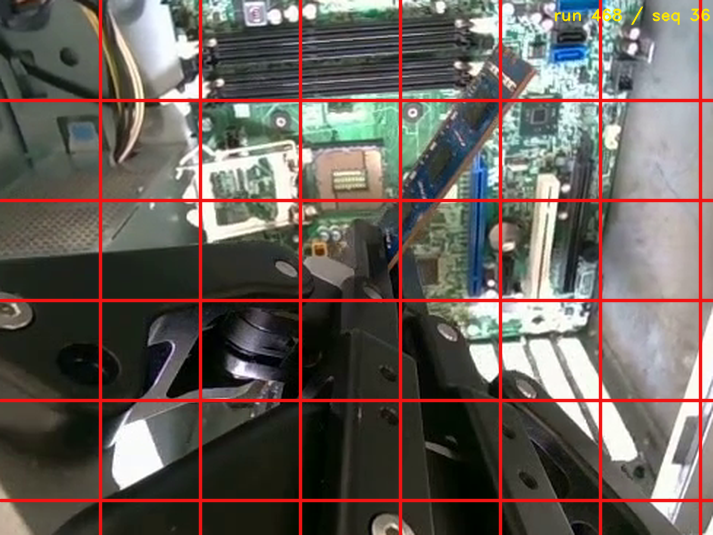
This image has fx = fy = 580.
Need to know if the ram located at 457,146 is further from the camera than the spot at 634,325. no
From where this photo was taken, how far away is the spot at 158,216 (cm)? approximately 29.1 cm
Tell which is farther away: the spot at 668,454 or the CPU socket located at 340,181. the CPU socket located at 340,181
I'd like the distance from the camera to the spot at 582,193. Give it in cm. approximately 34.3 cm
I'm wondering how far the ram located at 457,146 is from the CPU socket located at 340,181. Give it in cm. approximately 20.9 cm
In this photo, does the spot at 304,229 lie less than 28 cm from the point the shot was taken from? no
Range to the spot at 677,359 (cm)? approximately 29.3 cm
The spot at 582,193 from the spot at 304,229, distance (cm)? approximately 17.0 cm
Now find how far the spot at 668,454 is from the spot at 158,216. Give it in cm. approximately 26.7 cm
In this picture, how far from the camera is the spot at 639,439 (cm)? approximately 32.5 cm
